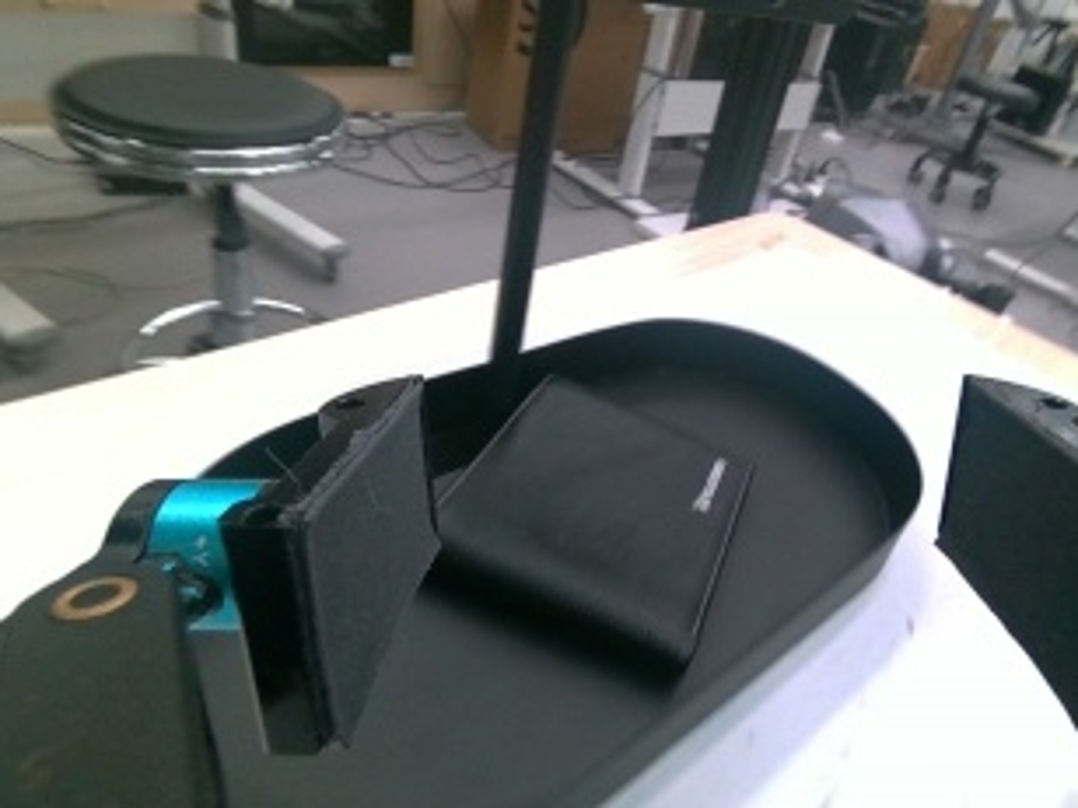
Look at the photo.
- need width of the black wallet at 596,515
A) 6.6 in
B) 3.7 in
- B
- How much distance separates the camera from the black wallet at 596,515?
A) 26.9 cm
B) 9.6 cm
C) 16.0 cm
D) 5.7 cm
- A
